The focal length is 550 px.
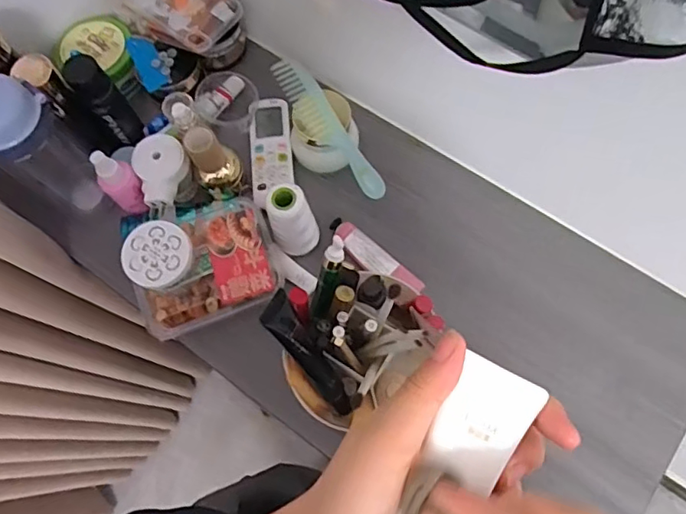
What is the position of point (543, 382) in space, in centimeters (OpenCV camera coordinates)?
(21.5, 13.5, 58.7)

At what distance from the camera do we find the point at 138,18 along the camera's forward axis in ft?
2.212

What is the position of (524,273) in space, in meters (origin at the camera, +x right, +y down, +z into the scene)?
(0.203, 0.018, 0.617)

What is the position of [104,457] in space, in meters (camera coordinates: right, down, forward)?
(-0.484, 0.406, 1.115)

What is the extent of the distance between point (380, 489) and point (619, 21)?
0.288 m

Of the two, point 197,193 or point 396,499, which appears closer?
point 396,499

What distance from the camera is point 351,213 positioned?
2.124ft

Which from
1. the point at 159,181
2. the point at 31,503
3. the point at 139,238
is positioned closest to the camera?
the point at 139,238

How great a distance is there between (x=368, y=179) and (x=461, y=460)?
0.380m

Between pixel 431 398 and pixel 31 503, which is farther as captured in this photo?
pixel 31 503

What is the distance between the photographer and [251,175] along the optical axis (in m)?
0.640

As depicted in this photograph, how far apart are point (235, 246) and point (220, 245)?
15 mm

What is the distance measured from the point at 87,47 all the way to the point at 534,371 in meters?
0.638

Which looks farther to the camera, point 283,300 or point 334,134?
point 334,134

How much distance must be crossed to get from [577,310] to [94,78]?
1.853 ft

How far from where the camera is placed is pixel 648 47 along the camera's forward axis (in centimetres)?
30.9

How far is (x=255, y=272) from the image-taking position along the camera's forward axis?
0.548 metres

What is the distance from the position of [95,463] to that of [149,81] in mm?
805

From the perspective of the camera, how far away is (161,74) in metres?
0.642

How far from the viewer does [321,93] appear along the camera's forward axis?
606 mm

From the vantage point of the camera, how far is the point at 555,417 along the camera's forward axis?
9.01 inches

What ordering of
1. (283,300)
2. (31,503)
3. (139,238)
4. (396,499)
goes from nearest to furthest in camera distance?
(396,499)
(283,300)
(139,238)
(31,503)

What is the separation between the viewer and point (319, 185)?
666 millimetres
